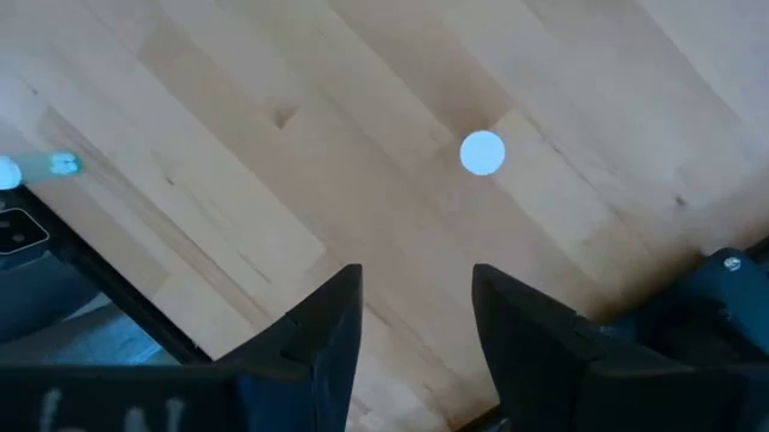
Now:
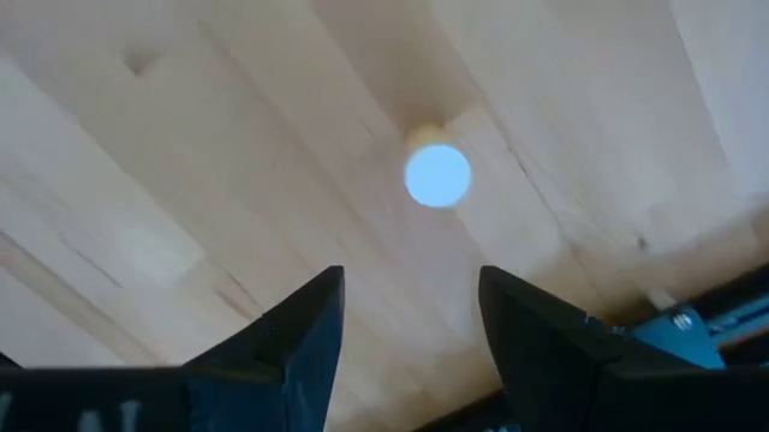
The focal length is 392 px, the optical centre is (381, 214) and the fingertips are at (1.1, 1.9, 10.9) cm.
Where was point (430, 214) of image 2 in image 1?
[490, 197]
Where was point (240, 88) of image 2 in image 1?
[345, 124]
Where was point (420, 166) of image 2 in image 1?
[475, 160]
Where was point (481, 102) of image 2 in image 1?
[515, 107]
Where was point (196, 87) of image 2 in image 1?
[317, 128]
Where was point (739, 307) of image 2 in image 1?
out of view
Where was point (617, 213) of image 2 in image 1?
[648, 177]
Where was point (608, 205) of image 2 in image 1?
[639, 172]
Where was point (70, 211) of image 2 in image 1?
[239, 227]
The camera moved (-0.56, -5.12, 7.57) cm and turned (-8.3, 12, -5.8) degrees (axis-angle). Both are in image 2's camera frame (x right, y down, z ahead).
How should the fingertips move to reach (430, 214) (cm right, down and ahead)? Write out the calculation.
Same point in image 1: (490, 197)
Lens distortion: small
Corrected for the turn = (490, 197) rotated by (8.3, -12, 5.8) degrees = (410, 148)
Parallax in y = 148 - 214 = -66 px
Pixels from centre = 148 - 214 = -66 px
Depth = (focal length * move down - pixels from centre * move ahead) / parallax = (392 * (-5.12) - (-66) * 7.57) / (-66) = (-2007.04 - (-499.62)) / (-66) = -1507.42 / (-66) = 22.8 cm
Right of the camera = (x - centre x) * depth / focal length = (430 - 381) * 22.8 / 392 = 2.9 cm
Down from the camera = (y - centre y) * depth / focal length = (214 - 214) * 22.8 / 392 = 0.0 cm
From the fingertips = (right, down, depth) - fingertips = (2.9, 0.0, 22.8) - (1.1, 1.9, 10.9) = (1.8, -1.9, 11.9) cm
Between the fingers? no
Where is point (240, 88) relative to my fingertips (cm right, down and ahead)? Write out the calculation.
Same point in image 1: (345, 124)
Lens distortion: small
Corrected for the turn = (345, 124) rotated by (8.3, -12, 5.8) degrees = (269, 49)
Parallax in y = 49 - 88 = -39 px
Pixels from centre = 49 - 214 = -165 px
Depth = (focal length * move down - pixels from centre * move ahead) / parallax = (392 * (-5.12) - (-165) * 7.57) / (-39) = (-2007.04 - (-1249.05)) / (-39) = -757.99 / (-39) = 19.4 cm
Right of the camera = (x - centre x) * depth / focal length = (240 - 381) * 19.4 / 392 = -7.0 cm
Down from the camera = (y - centre y) * depth / focal length = (88 - 214) * 19.4 / 392 = -6.2 cm
From the fingertips = (right, down, depth) - fingertips = (-7.0, -6.2, 19.4) - (1.1, 1.9, 10.9) = (-8.1, -8.1, 8.5) cm
Between the fingers? no
